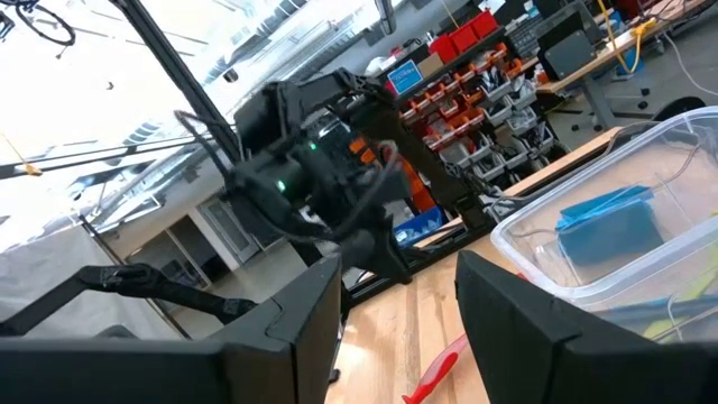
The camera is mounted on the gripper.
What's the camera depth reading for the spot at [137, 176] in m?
4.46
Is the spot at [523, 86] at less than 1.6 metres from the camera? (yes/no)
no
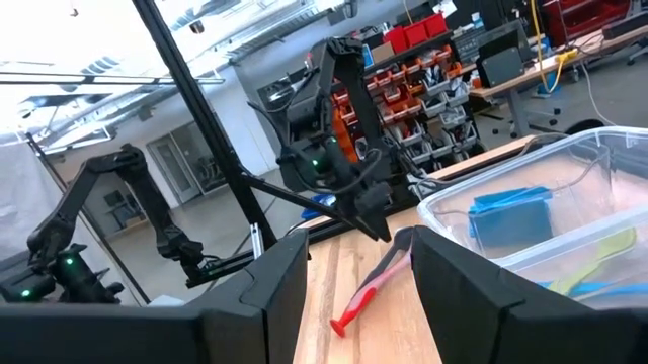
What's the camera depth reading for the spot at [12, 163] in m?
2.04
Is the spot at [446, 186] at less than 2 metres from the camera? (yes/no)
yes
